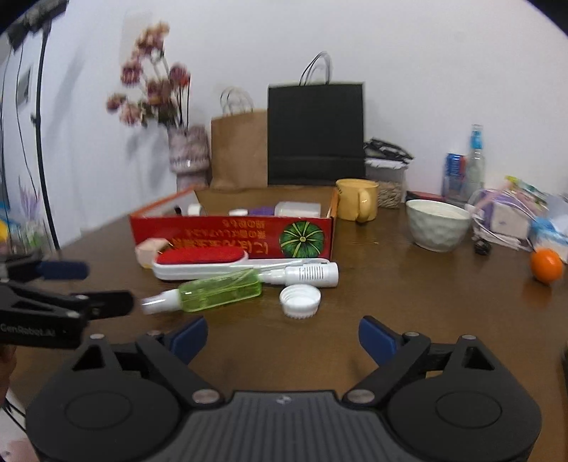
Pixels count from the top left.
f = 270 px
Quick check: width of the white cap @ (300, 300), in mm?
Around 41 mm

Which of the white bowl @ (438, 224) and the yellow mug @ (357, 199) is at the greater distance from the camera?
The yellow mug

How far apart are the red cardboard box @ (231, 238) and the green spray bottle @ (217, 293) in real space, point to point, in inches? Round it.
Around 4 in

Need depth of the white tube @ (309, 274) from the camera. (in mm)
Around 295 mm

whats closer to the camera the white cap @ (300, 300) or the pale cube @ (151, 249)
The white cap

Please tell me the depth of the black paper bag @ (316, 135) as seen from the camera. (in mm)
Around 609 mm

